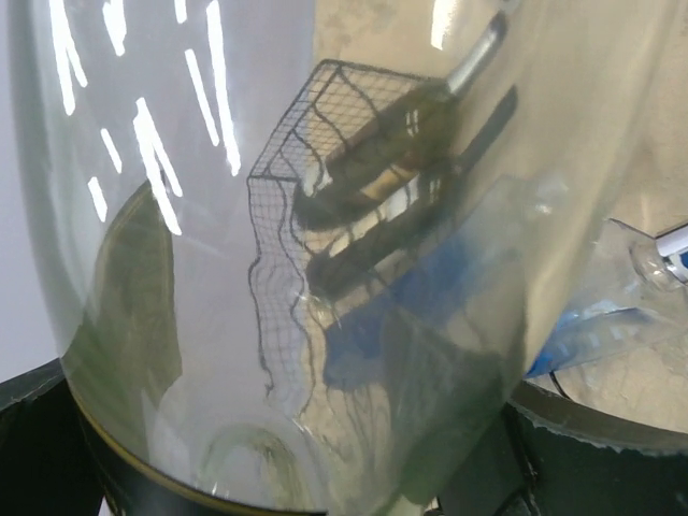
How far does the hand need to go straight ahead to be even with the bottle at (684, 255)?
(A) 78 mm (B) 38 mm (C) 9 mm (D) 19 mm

A

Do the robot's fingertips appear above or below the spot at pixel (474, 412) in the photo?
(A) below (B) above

B

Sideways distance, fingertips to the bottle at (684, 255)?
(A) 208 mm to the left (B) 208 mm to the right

B

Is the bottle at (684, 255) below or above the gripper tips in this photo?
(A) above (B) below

A

